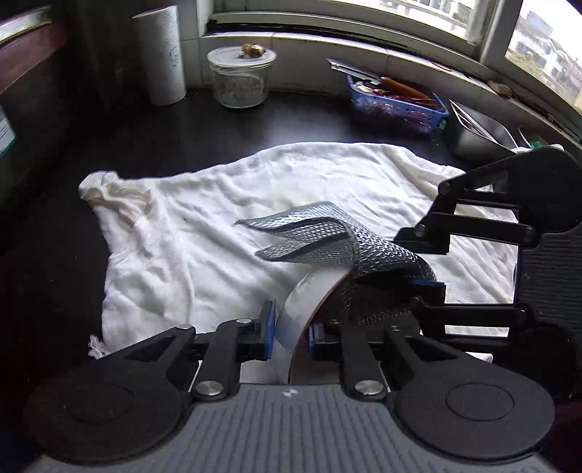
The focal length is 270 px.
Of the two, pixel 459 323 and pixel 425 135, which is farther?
pixel 425 135

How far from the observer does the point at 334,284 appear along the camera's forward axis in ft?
0.41

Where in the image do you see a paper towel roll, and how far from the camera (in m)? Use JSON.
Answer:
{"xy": [160, 55], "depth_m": 0.326}

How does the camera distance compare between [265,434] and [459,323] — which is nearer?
[265,434]

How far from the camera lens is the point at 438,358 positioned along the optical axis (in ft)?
0.23

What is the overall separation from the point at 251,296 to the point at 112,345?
0.13 metres

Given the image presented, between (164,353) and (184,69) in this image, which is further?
(184,69)

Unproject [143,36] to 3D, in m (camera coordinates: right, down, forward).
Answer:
(-0.227, -0.322, 0.287)

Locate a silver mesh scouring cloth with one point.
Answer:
(327,233)

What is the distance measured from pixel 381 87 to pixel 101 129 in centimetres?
49.0

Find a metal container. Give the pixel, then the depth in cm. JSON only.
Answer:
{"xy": [477, 135], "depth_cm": 32.1}

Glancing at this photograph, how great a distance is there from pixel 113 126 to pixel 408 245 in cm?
47.7

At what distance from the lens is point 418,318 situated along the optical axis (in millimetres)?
140

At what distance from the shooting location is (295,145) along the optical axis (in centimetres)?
32.9

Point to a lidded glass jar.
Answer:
(240,76)

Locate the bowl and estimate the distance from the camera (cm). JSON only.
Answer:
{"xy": [302, 298], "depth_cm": 12.9}

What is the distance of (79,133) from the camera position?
34.4 cm

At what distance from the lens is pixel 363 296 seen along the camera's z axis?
16.5 cm

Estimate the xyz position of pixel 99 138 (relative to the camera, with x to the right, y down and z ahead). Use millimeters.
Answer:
(-313, -172, 345)

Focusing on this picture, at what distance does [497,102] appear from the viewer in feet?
1.22

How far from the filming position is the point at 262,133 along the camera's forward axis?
0.36 metres

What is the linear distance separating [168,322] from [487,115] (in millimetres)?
638

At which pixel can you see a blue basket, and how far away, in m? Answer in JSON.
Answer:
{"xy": [397, 106], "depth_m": 0.350}
